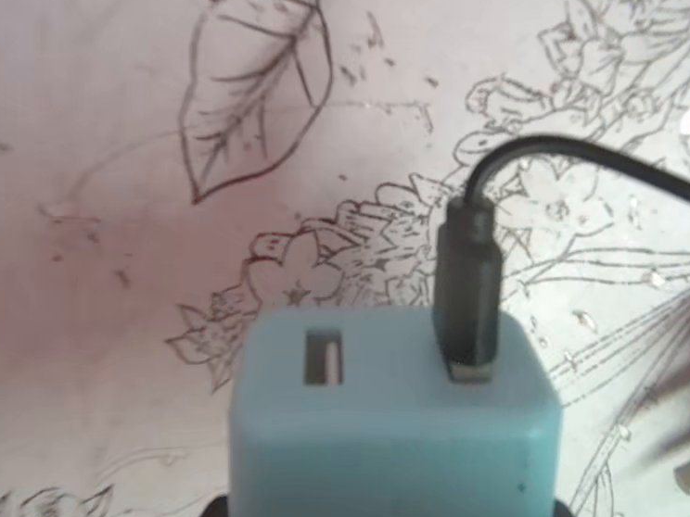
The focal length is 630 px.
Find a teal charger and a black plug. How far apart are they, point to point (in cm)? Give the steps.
Teal charger: at (392, 469), depth: about 7.1 cm
Black plug: at (466, 276), depth: about 7.3 cm
Offset across the image: about 2.2 cm
Depth offset = 7.3 - 7.1 = 0.2 cm
Distance = sqrt(offset across the image^2 + depth offset^2) = sqrt(2.2^2 + 0.2^2) = 2.2 cm
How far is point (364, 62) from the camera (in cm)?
11.5
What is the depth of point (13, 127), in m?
0.113
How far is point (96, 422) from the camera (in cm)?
12.7
